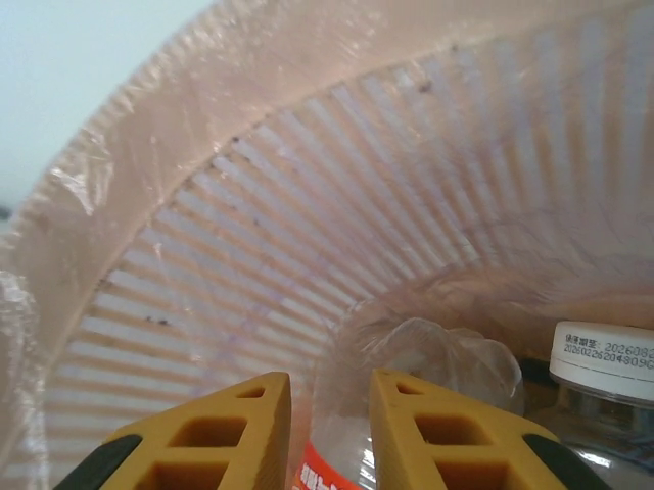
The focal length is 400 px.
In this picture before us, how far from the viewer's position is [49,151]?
453 millimetres

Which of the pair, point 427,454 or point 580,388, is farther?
point 580,388

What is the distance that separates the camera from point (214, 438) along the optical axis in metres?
0.073

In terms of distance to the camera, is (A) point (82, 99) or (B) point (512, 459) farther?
(A) point (82, 99)

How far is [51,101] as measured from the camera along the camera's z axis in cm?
36.4

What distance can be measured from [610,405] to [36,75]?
433 mm

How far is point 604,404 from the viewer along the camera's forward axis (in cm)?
11.6

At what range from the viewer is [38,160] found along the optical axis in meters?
0.481

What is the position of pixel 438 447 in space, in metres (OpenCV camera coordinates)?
(0.017, 0.031, 0.060)

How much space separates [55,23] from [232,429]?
325 millimetres

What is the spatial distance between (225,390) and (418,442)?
41mm

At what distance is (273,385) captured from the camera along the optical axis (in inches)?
3.26

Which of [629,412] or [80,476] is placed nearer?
[80,476]

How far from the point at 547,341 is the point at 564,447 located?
0.282ft

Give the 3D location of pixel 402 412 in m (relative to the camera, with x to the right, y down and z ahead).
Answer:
(0.013, 0.030, 0.071)

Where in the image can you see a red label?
[323,475]

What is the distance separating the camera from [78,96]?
1.143ft

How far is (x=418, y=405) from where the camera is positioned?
0.240 ft

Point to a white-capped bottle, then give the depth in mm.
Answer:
(603, 359), 116 mm
